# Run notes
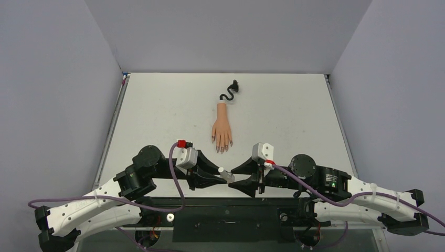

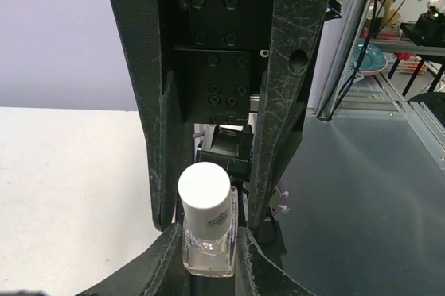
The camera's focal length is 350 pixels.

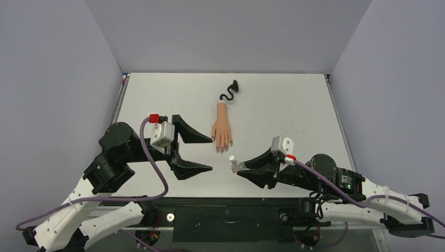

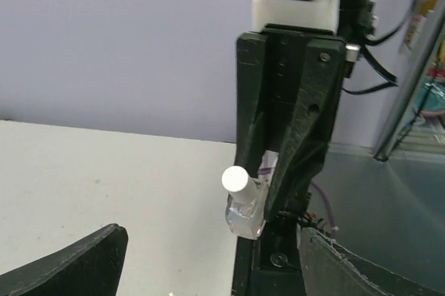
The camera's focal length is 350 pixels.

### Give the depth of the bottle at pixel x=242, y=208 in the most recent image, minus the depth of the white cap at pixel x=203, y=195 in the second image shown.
0.120 metres.

